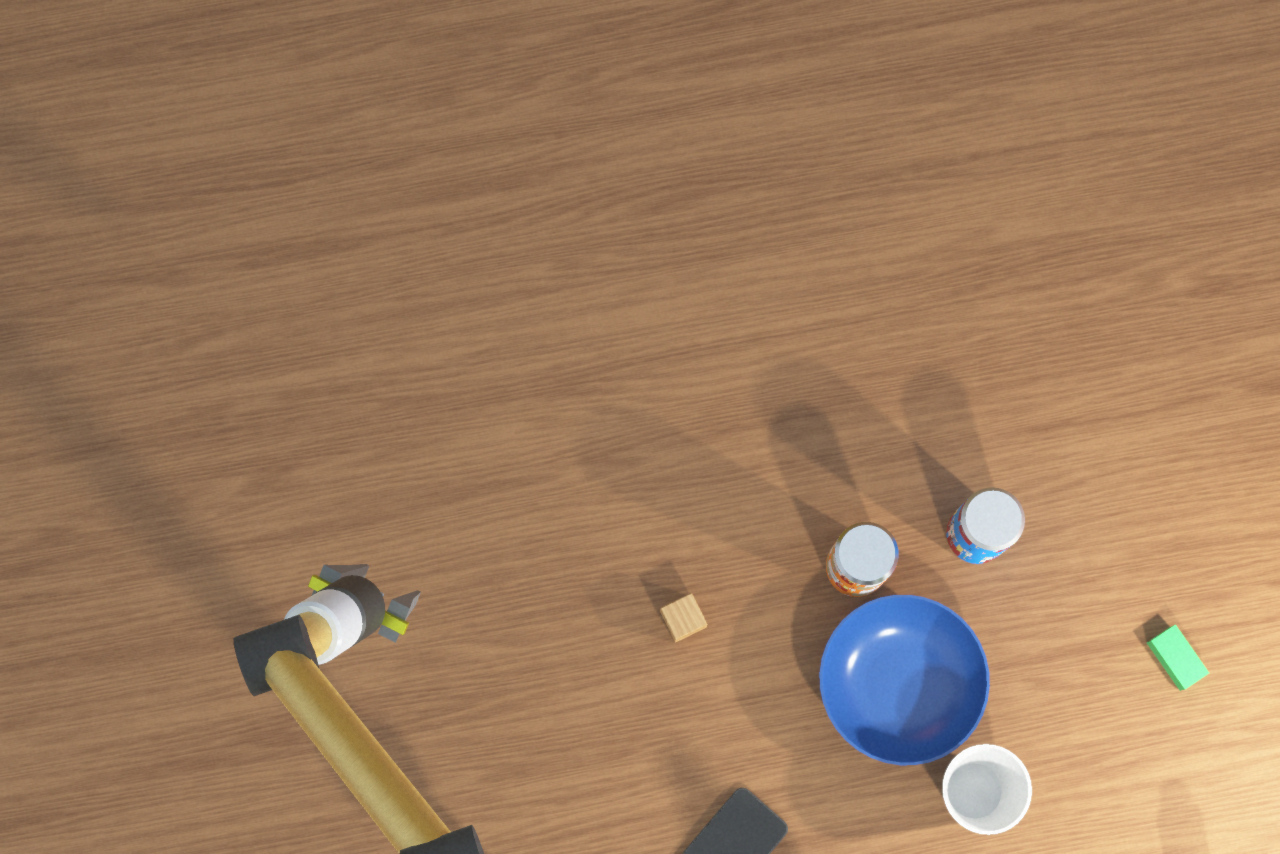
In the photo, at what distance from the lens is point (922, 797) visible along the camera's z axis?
2.36m

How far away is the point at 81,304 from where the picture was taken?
2462mm

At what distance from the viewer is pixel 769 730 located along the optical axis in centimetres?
237.7

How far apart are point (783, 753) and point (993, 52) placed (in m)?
0.82

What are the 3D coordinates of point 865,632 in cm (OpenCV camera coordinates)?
(24.2, 22.0, 238.1)

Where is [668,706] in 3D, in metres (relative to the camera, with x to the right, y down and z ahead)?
(0.031, 0.300, 2.382)

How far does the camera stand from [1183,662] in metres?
2.37

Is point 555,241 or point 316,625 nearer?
point 316,625

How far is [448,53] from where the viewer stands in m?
2.52

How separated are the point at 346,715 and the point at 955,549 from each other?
33.75 inches

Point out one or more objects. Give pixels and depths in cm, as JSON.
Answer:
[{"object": "can", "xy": [862, 559], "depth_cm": 228.7}, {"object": "cup", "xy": [987, 789], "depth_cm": 236.2}]

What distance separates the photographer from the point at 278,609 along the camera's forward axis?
7.877 feet

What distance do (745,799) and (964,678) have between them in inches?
10.50

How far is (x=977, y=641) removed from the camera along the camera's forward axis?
234.3cm

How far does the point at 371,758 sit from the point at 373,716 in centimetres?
67.2

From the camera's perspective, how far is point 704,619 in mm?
2361

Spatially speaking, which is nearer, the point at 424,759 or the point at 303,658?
the point at 303,658
